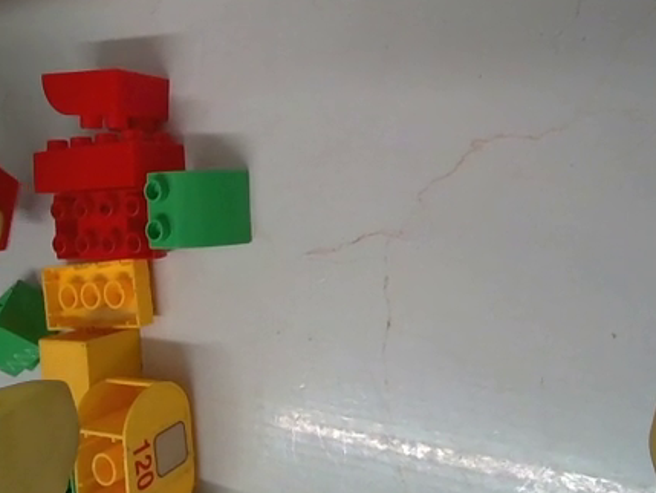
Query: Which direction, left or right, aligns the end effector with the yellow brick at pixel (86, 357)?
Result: left
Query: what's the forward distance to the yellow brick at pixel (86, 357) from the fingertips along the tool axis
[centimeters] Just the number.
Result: 13.4
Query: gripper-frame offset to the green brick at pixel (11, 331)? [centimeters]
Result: left 17.3; down 11.8; forward 16.2
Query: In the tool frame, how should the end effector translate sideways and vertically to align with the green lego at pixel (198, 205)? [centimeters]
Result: left 6.7; down 3.9
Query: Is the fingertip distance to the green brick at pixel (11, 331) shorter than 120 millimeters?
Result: No
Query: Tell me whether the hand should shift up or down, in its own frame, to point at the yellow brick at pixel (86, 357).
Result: down
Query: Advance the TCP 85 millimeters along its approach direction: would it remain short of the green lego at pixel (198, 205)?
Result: Yes
